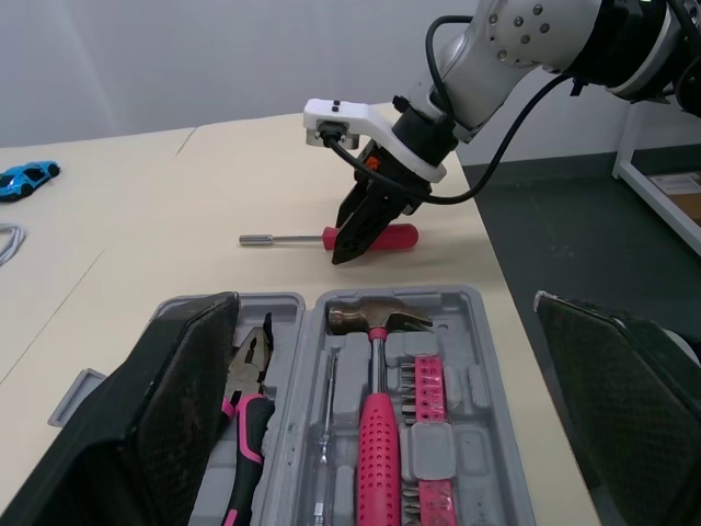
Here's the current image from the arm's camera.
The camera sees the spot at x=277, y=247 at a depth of 406 millimetres.
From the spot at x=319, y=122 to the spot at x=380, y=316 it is 144 millimetres.
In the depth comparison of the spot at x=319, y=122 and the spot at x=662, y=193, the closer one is the spot at x=319, y=122.
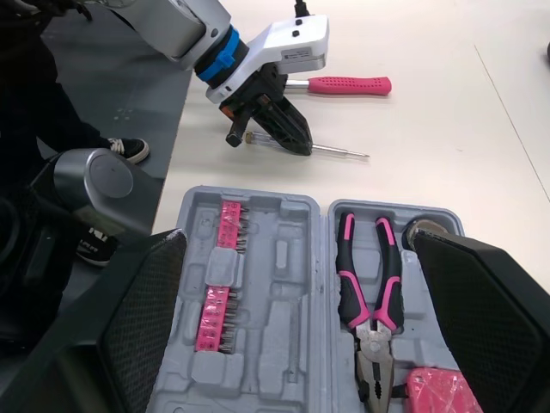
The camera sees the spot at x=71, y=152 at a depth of 393 millimetres.
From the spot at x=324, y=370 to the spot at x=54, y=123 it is 1023 millimetres.
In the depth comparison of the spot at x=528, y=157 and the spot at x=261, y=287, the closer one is the spot at x=261, y=287.
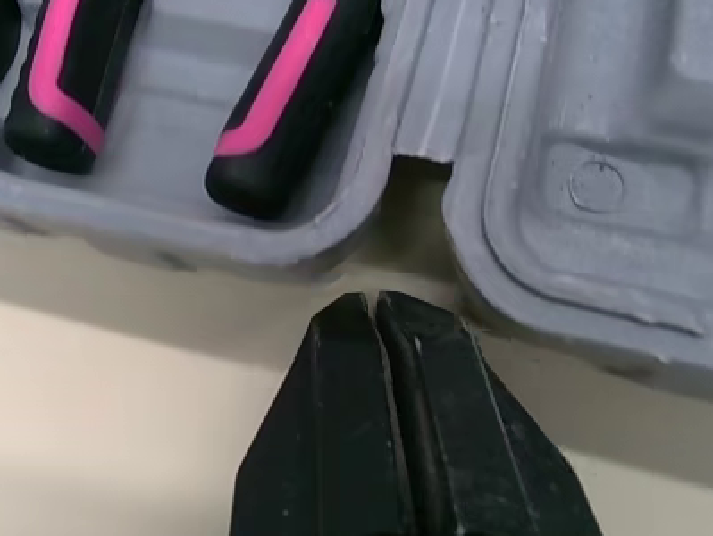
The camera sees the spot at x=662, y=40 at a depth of 100 millimetres.
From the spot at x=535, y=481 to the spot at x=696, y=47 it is 69 millimetres.
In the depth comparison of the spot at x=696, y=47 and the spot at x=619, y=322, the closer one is the spot at x=619, y=322.
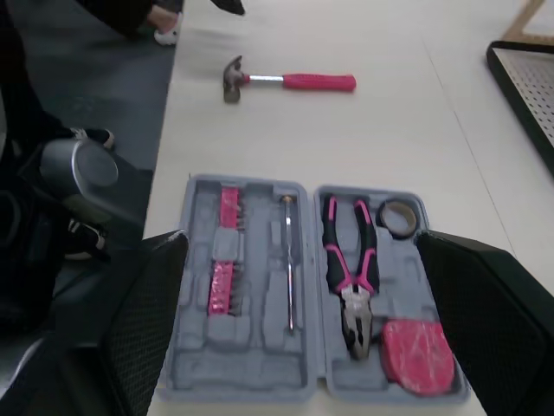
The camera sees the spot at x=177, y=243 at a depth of 97 millimetres.
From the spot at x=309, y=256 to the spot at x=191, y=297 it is 108 millimetres.
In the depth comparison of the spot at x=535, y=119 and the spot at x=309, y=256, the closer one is the spot at x=309, y=256.
